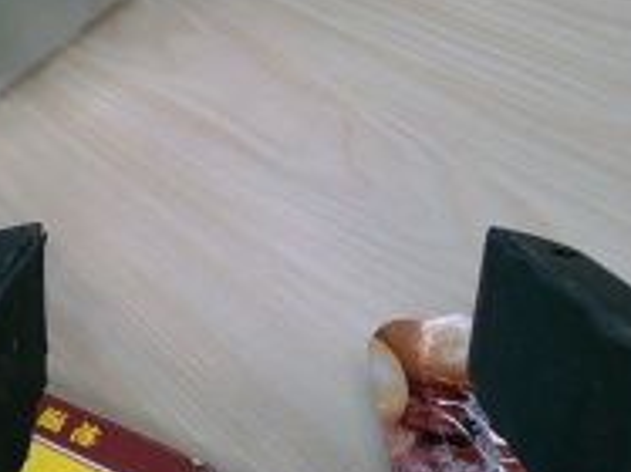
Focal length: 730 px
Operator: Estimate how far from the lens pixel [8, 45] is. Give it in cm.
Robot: 28.4 centimetres or so.
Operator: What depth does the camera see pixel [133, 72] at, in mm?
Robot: It's roughly 297 millimetres from the lens.
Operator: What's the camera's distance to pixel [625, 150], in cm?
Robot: 23.9 centimetres or so.
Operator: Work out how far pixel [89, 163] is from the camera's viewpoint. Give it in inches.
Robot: Estimated at 10.6 inches.
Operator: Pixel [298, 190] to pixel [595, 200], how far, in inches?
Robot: Straight line: 3.5 inches.
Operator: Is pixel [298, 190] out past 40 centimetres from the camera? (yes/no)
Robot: No
